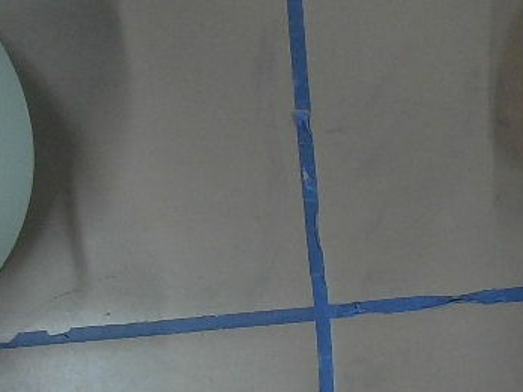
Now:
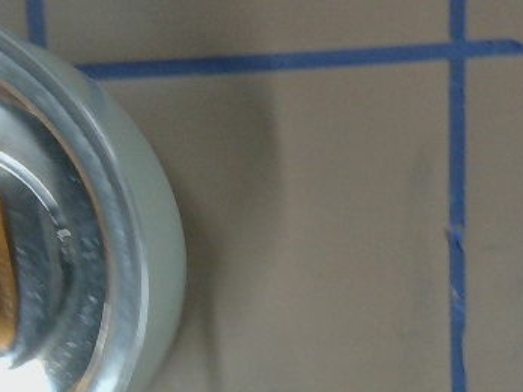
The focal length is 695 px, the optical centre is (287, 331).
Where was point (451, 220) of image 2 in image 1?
[297, 104]
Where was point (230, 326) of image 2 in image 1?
[98, 213]
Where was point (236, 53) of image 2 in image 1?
out of view
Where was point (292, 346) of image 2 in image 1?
[156, 230]
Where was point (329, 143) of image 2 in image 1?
[179, 36]
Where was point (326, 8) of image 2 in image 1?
out of view
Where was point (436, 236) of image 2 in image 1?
[285, 121]
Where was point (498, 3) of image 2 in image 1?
out of view
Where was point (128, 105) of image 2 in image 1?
out of view
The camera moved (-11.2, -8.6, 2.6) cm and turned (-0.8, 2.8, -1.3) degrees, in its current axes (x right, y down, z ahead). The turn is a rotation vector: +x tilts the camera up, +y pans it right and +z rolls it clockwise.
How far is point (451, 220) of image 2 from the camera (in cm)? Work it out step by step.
Same point in image 1: (297, 104)
Lens distortion: small
Without the rotation = (297, 104) rotated by (0.8, -2.8, 1.3) degrees = (268, 93)
Parallax in x = 268 − 451 = -183 px
Pixels from centre = 268 − 287 = -19 px
Depth = (focal length × move right − pixels from centre × move ahead) / parallax = (695 × (-11.2) − (-19) × 2.6) / (-183) = (-7784 − (-49.4)) / (-183) = -7734.6 / (-183) = 42.3 cm
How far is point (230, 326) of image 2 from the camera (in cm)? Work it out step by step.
Same point in image 1: (98, 213)
Lens distortion: small
Without the rotation = (98, 213) rotated by (0.8, -2.8, 1.3) degrees = (63, 196)
Parallax in x = 63 − 230 = -167 px
Pixels from centre = 63 − 287 = -224 px
Depth = (focal length × move right − pixels from centre × move ahead) / parallax = (695 × (-11.2) − (-224) × 2.6) / (-167) = (-7784 − (-582.4)) / (-167) = -7201.6 / (-167) = 43.1 cm
